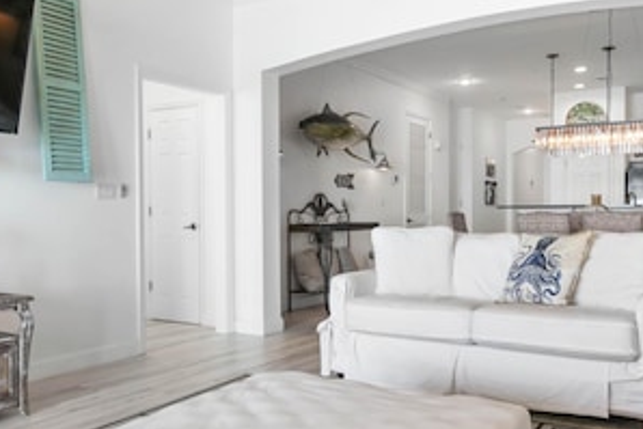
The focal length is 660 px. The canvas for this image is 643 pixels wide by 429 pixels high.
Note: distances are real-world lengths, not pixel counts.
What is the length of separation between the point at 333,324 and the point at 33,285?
179cm

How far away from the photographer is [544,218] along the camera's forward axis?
614cm

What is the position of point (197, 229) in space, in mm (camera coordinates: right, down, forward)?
(-1080, 137, 5780)

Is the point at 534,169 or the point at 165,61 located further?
the point at 534,169

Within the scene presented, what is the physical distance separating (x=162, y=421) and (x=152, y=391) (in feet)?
5.92

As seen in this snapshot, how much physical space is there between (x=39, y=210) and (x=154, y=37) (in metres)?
1.53

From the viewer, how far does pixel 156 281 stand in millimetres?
6099

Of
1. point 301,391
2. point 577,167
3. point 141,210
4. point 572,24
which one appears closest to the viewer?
point 301,391

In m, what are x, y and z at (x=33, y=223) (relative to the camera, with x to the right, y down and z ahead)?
(-1.70, 0.05, 3.91)

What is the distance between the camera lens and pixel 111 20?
4.42 meters

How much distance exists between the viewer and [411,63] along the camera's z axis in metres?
7.78

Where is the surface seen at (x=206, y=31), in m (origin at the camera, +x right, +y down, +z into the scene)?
(-0.89, -1.41, 5.17)

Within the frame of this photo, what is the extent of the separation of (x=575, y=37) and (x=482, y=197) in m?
4.60

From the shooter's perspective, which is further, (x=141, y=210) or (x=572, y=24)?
(x=572, y=24)

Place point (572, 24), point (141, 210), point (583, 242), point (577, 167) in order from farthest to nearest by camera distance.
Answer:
point (577, 167) → point (572, 24) → point (141, 210) → point (583, 242)

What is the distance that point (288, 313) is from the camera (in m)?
6.52

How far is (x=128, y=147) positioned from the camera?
4.53 meters

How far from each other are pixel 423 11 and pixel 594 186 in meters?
6.40

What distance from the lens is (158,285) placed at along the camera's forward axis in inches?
239

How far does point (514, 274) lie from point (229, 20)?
317 cm

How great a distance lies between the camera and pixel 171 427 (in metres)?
1.89

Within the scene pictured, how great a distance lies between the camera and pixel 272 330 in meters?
5.43

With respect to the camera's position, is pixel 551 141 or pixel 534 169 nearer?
pixel 551 141
